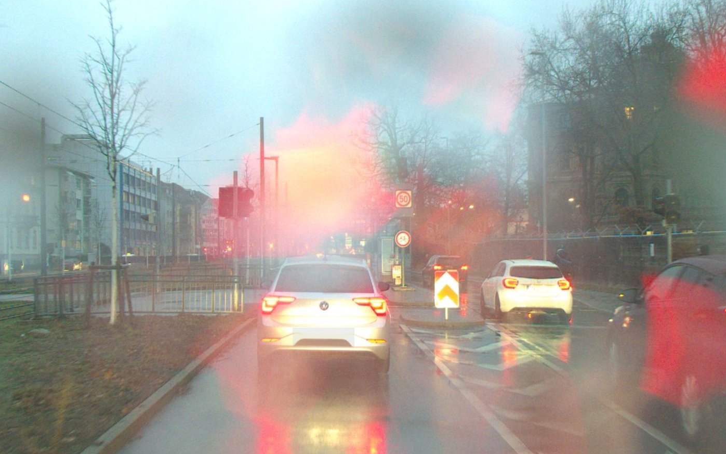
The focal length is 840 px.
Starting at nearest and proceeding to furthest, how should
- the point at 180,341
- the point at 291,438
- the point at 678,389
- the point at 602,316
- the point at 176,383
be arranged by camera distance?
the point at 678,389, the point at 176,383, the point at 291,438, the point at 180,341, the point at 602,316

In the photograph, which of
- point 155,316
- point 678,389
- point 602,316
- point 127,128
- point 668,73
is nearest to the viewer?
point 678,389

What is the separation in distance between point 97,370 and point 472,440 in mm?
9995

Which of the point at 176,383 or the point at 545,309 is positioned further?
the point at 545,309

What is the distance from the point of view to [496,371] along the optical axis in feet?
58.9

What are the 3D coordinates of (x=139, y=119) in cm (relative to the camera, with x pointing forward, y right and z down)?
(1665, -445, -203)

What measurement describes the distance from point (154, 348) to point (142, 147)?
605 cm

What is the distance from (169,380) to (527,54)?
11523mm

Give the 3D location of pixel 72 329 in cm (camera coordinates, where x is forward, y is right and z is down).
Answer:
(1717, -600, 201)

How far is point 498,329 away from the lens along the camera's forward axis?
1813 centimetres

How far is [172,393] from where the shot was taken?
8446 mm

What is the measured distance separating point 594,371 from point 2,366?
11.8 m

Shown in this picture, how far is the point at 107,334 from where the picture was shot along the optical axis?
15.3 metres

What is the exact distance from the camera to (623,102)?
5290 cm

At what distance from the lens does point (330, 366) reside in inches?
385

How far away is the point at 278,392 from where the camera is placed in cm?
957

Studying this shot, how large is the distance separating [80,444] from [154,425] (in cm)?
112

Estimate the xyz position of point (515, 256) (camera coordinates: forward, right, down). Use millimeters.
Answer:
(18270, 3300, 615)

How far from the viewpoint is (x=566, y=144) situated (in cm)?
1813

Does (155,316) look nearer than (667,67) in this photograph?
Yes

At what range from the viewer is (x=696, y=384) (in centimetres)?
676

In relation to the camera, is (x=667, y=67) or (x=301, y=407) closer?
(x=301, y=407)

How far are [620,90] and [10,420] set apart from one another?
43.2 m
